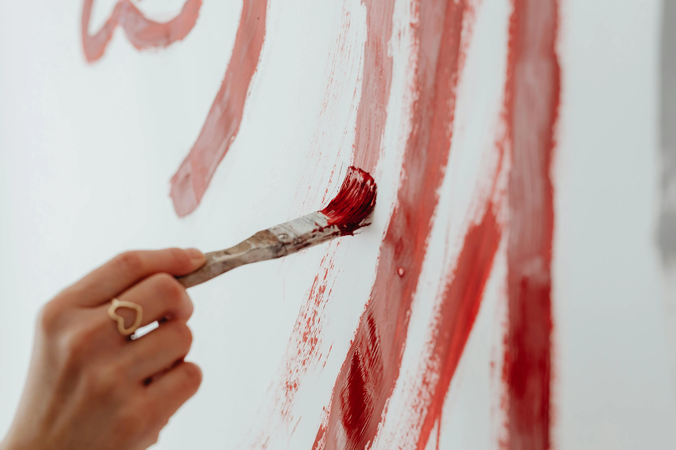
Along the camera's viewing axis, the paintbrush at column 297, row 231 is 36.9 cm out.
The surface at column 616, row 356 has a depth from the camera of 29.2 cm.
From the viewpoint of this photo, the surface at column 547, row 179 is 31.1 cm away.
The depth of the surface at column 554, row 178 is 31.0 cm.
